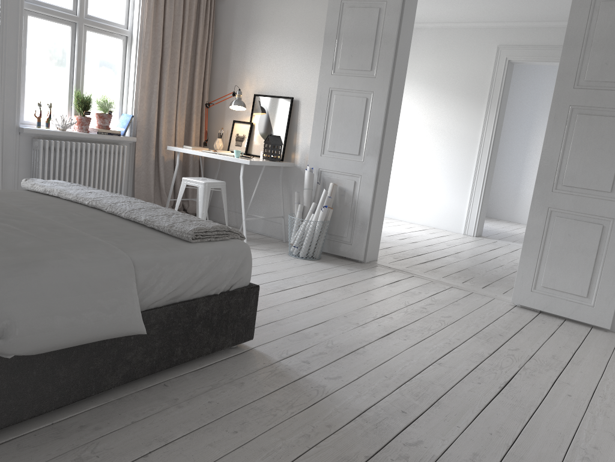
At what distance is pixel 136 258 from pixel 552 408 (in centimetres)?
192

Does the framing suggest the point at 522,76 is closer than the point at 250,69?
No

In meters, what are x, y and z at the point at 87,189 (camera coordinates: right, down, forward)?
(-1.22, -0.22, 2.96)

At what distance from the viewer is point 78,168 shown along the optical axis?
4.69 meters

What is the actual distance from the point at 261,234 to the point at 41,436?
3811 millimetres

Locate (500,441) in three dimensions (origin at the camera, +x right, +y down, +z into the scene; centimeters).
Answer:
(74, 82, 205)

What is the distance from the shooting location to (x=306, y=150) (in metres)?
5.09

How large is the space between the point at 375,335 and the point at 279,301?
2.30ft

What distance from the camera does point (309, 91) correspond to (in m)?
5.02

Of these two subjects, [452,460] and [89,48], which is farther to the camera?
[89,48]

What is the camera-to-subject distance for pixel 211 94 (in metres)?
5.77

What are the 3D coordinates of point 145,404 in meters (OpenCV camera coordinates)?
(-0.60, 0.65, 1.98)

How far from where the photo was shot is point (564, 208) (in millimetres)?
3747

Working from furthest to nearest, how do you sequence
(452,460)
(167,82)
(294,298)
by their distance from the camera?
(167,82) → (294,298) → (452,460)

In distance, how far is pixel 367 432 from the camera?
199cm

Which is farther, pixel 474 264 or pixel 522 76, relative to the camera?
pixel 522 76

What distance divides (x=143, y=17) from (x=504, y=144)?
6889 millimetres

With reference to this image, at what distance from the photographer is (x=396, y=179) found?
7881 mm

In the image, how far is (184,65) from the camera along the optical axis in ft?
17.8

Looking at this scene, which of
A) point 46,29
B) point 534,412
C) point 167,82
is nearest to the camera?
point 534,412

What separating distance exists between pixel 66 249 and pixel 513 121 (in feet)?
29.9

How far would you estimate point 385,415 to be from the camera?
213 centimetres

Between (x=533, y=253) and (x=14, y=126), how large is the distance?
4.15 m
